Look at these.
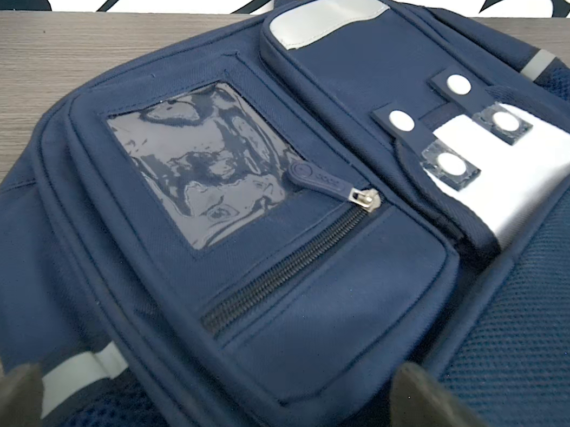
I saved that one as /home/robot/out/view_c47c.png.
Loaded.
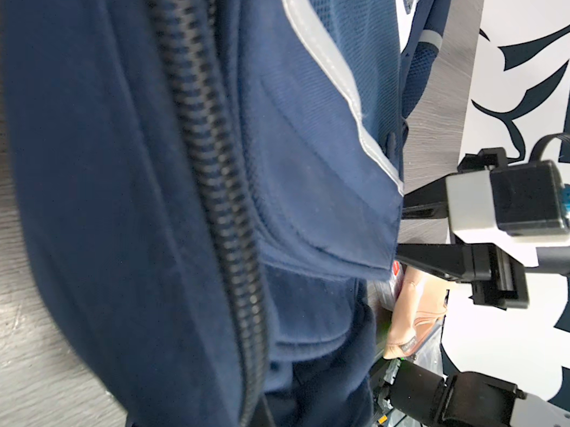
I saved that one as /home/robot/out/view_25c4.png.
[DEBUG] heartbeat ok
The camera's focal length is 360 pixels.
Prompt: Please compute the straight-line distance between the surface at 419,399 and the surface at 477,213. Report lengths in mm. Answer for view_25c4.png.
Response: 356

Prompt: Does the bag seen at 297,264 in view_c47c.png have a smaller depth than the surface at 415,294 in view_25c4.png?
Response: yes

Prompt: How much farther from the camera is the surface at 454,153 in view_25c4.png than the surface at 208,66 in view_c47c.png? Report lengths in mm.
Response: 501

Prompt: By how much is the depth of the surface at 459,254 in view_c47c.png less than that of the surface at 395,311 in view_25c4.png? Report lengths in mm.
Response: 330

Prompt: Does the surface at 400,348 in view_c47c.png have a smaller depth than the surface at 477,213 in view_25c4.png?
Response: yes

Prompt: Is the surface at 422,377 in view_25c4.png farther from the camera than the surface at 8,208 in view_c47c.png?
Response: yes

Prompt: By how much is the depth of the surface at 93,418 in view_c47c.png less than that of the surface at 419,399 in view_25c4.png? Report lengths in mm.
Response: 425

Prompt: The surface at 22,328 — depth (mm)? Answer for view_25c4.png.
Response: 141

